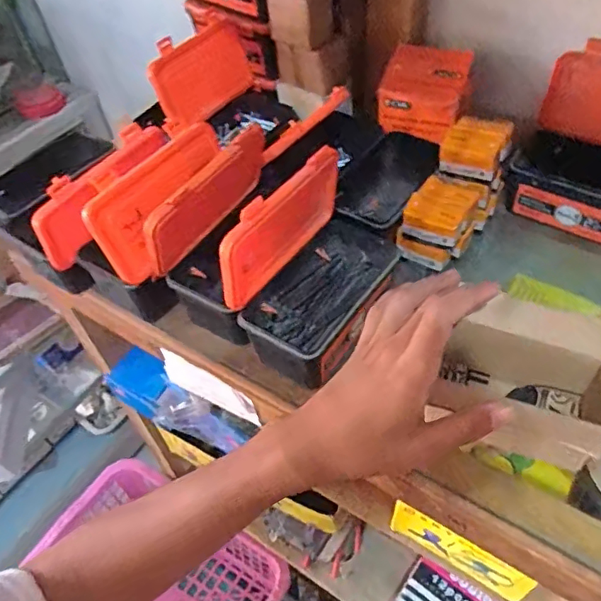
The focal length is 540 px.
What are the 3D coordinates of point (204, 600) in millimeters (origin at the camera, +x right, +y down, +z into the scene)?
(-178, 564, 1011)

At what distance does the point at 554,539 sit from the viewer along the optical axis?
0.37m

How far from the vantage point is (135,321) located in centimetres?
53.2

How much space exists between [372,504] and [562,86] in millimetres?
526

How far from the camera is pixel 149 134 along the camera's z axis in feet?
1.58

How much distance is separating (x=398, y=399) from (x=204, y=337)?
240 millimetres

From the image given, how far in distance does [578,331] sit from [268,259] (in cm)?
24.2

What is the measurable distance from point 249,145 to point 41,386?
1.32 metres

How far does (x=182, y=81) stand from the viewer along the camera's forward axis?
23.61 inches

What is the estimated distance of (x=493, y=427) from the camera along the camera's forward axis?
0.33 m

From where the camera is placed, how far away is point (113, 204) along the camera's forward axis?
424 mm

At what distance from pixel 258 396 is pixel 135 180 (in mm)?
203

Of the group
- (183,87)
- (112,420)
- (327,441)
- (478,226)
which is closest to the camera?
(327,441)

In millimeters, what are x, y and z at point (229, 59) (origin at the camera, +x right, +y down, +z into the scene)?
(-82, -280, 638)

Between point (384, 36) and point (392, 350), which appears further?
point (384, 36)

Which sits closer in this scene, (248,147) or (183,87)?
(248,147)

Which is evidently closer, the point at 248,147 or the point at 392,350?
the point at 392,350

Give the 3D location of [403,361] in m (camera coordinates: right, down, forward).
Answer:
(0.063, 0.037, 0.326)

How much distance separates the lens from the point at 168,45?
0.57 metres

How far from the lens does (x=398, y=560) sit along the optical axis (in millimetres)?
827

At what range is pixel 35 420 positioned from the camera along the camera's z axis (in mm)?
1580

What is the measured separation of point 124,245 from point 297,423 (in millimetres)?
208

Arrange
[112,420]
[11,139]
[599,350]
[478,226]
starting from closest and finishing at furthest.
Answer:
[599,350], [478,226], [11,139], [112,420]
